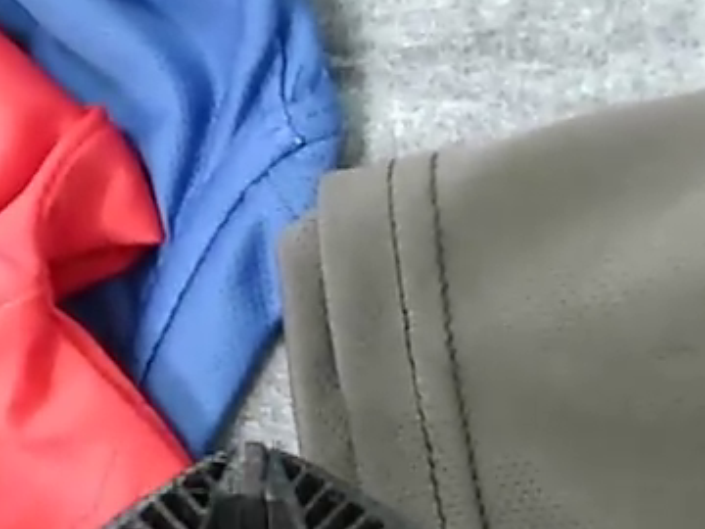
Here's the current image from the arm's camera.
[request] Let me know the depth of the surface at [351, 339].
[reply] around 0.132 meters
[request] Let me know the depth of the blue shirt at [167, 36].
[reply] around 0.151 meters
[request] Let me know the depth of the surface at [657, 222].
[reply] around 0.127 meters
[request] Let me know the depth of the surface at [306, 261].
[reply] around 0.135 meters
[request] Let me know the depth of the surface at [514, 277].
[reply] around 0.129 meters
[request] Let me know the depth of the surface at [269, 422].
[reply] around 0.148 meters
